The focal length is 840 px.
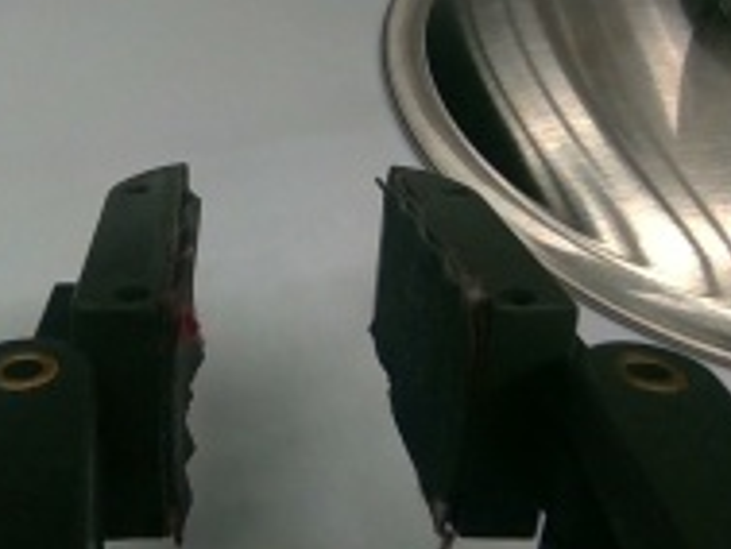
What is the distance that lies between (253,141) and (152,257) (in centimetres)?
8.9

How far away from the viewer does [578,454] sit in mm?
72

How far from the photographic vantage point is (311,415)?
0.434 ft

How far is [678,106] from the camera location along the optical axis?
7.20 inches

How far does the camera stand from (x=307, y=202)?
15.8 cm

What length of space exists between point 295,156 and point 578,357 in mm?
99

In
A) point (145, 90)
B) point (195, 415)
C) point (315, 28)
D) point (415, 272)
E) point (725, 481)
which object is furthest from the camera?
point (315, 28)

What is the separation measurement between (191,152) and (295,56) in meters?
0.039

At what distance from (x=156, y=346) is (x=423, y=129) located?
108mm

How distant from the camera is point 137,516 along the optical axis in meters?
0.077

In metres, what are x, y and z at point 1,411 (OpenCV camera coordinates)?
(-0.028, 0.011, 0.063)

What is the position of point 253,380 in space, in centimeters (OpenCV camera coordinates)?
(-1.8, 1.7, 13.4)

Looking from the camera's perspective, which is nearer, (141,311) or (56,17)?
(141,311)

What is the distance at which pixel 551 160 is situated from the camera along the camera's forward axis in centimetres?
17.1

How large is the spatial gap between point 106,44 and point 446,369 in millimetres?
128

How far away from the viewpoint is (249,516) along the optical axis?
0.121 metres

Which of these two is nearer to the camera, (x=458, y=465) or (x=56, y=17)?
(x=458, y=465)

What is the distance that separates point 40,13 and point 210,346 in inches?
3.77

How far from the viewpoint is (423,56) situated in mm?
184

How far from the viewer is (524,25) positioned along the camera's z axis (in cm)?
19.5

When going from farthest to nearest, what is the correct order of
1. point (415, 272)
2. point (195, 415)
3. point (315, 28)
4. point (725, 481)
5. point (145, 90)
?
point (315, 28), point (145, 90), point (195, 415), point (415, 272), point (725, 481)

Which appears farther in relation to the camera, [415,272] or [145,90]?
[145,90]

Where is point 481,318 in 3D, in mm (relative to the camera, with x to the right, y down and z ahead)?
(10, 4, 76)
